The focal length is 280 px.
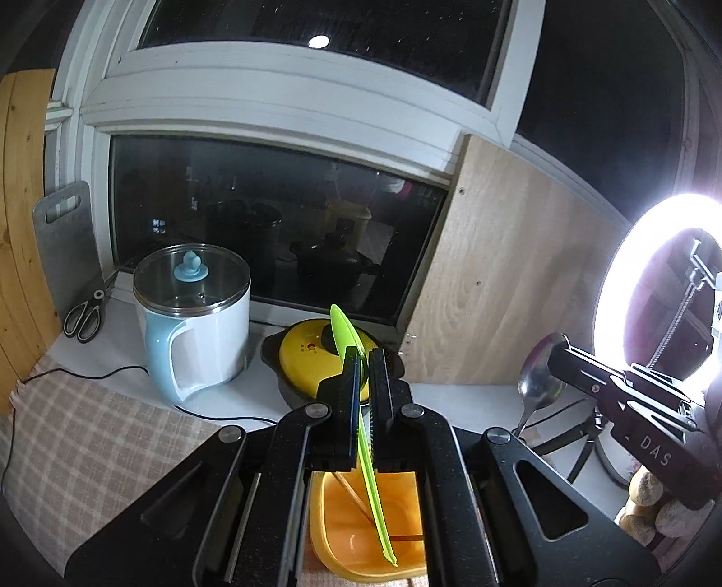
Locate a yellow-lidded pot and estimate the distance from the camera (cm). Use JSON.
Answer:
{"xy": [307, 357], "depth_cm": 32.8}

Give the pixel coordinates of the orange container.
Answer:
(361, 519)

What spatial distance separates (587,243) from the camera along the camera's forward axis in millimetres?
404

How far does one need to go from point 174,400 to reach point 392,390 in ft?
1.015

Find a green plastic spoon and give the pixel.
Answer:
(345, 332)

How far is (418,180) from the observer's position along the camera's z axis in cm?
41.3

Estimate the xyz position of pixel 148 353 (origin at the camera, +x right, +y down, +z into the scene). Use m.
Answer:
(-0.228, 0.072, 0.225)

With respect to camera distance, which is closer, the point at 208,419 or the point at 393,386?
the point at 393,386

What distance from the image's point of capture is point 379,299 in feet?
1.750

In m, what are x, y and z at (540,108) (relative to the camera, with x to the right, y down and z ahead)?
(0.319, -0.317, 0.345)

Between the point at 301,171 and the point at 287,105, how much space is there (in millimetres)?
119

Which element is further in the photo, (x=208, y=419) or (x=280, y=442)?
(x=208, y=419)

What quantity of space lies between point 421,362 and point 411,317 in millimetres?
95

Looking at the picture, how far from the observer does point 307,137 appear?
0.328 meters

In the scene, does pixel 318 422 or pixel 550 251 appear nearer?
pixel 318 422

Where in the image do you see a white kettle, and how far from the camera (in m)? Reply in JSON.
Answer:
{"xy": [199, 316], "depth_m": 0.265}

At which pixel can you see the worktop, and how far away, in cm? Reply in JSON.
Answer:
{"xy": [469, 407], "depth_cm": 44.7}

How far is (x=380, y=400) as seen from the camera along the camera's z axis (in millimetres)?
83

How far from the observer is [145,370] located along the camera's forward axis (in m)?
0.306

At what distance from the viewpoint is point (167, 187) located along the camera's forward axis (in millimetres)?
374

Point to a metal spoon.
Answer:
(539, 379)

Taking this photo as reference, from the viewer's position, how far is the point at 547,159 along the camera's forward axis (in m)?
0.397

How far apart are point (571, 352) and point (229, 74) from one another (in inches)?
17.90
